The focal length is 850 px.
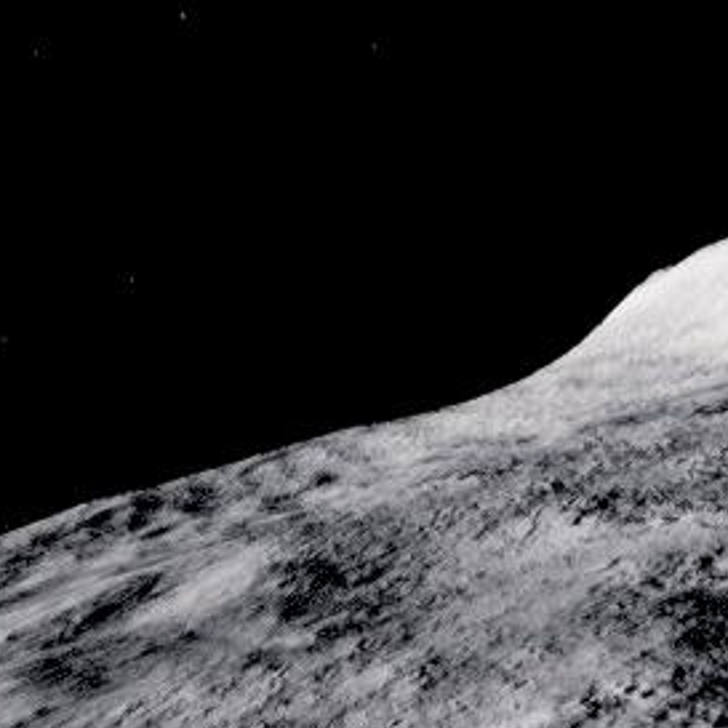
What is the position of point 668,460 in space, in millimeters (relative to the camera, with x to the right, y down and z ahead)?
(21741, 7525, 62699)

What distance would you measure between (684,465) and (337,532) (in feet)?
88.6

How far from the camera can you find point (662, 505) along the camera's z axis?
4885 centimetres

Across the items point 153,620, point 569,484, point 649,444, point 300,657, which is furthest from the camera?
point 649,444

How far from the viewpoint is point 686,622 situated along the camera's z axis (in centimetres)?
2407

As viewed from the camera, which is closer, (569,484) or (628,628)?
(628,628)

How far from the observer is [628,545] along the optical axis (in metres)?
40.6

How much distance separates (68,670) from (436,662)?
2512 cm

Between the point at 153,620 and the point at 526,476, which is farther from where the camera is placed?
the point at 526,476

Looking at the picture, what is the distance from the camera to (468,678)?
22.9 m

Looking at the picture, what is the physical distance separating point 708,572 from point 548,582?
743cm

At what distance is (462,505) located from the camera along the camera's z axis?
66.8m

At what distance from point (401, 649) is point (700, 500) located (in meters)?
24.8

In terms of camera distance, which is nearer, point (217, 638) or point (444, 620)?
point (444, 620)

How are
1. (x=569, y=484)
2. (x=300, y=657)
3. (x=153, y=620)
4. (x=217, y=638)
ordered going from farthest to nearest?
(x=569, y=484) → (x=153, y=620) → (x=217, y=638) → (x=300, y=657)

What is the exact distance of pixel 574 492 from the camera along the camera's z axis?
2389 inches

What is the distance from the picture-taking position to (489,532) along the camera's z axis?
182 ft

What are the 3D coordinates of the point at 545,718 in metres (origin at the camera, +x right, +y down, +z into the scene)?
(3.67, 7.33, 16.85)

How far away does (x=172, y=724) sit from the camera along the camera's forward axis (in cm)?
2619

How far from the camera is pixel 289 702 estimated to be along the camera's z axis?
25174mm

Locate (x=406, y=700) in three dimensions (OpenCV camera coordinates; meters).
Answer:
(1.12, 9.12, 21.96)

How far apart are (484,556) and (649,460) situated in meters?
21.8

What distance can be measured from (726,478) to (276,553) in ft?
110
